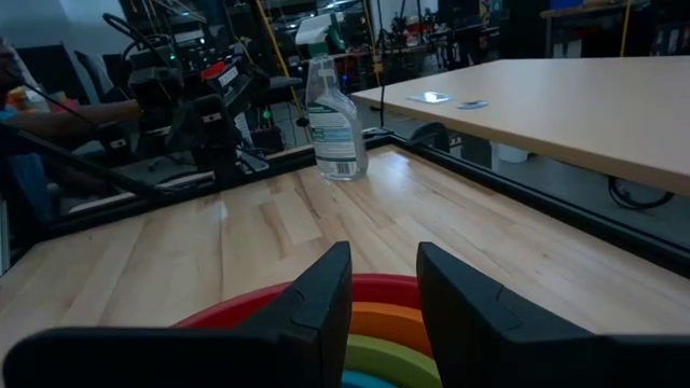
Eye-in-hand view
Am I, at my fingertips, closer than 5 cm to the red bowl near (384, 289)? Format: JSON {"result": false}
